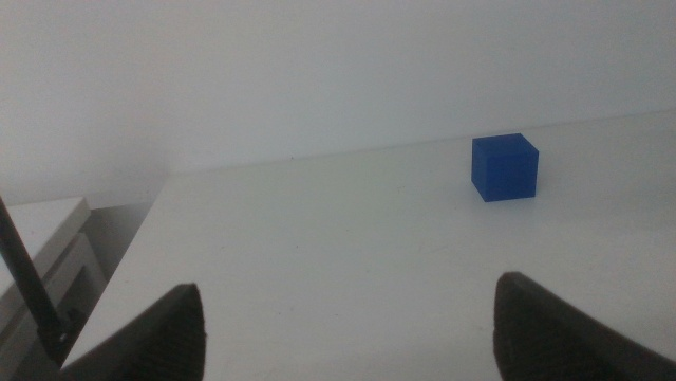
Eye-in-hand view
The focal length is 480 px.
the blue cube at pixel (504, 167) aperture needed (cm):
6.6
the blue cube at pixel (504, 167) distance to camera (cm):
47.6
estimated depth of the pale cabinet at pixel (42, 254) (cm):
52.8
